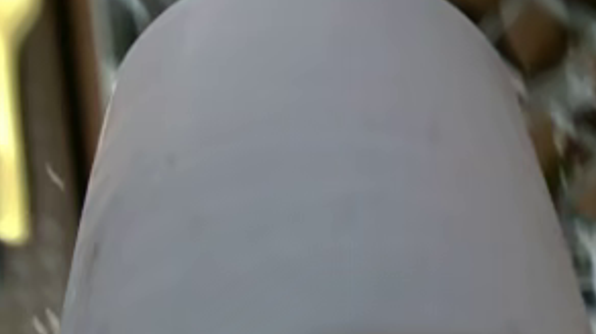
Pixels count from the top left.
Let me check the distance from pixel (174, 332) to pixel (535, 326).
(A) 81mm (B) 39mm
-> B
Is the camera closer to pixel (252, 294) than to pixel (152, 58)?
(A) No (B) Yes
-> B
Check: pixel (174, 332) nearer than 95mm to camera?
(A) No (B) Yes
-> B
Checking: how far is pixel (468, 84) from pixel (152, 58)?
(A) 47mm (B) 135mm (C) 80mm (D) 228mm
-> A
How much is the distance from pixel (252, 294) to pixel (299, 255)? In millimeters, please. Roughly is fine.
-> 6mm
